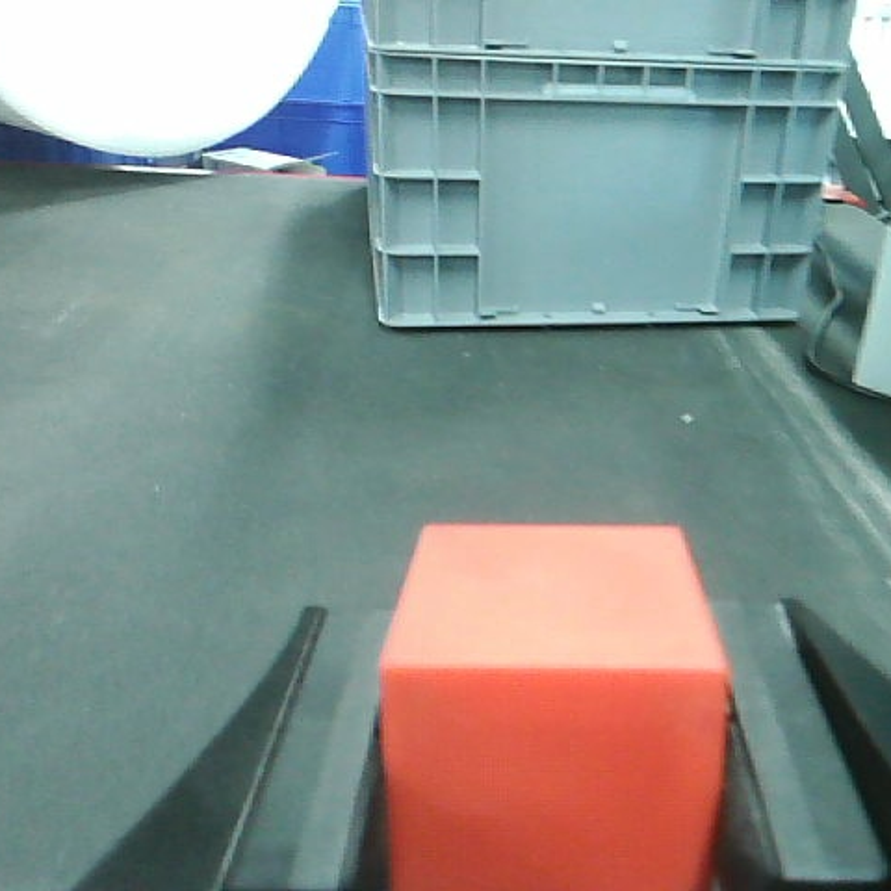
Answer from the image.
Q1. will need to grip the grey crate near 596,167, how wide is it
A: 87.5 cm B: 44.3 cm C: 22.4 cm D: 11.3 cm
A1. C

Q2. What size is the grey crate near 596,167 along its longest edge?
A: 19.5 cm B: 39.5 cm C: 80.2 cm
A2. B

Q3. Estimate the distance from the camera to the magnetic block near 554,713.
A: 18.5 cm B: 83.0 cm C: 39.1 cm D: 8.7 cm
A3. D

